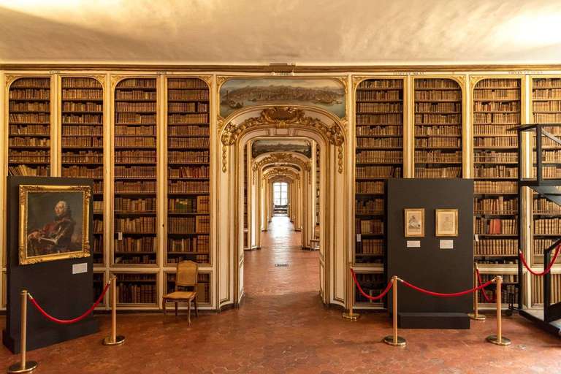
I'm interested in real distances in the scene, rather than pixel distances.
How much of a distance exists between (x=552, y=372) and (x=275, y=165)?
17216 mm

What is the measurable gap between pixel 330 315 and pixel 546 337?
3.23m

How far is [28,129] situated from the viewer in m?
6.46

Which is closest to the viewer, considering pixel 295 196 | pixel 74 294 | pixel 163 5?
pixel 163 5

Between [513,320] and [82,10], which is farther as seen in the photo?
[513,320]

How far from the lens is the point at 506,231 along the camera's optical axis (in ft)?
21.3

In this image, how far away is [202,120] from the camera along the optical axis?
659 cm

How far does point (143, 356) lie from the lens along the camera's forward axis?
15.5 ft

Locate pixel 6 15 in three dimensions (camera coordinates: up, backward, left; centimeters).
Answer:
(230, -480, 367)

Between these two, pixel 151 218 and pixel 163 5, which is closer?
pixel 163 5

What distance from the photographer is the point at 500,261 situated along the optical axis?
6.57 meters

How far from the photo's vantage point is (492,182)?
654cm

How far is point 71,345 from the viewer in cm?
505

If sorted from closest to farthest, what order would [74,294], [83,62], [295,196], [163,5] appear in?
1. [163,5]
2. [74,294]
3. [83,62]
4. [295,196]

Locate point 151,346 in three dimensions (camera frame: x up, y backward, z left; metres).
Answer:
(-2.25, -5.04, 1.81)

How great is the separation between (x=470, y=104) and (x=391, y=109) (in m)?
1.43

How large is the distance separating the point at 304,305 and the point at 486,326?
3067mm

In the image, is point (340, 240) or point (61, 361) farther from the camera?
point (340, 240)

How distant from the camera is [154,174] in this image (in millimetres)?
6586

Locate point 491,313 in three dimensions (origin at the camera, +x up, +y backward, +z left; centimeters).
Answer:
(-226, -641, -379)

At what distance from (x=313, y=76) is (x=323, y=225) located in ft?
9.43

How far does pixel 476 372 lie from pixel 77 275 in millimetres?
5638

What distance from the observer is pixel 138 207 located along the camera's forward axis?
6570mm
